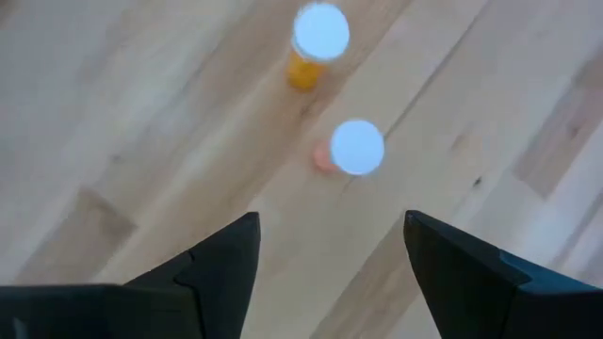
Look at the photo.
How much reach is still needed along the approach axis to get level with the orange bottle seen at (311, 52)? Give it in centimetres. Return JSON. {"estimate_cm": 5.2}
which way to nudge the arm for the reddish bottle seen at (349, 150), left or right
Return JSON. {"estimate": "right"}
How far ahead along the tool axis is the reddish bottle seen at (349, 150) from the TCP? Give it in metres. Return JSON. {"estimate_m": 0.040}
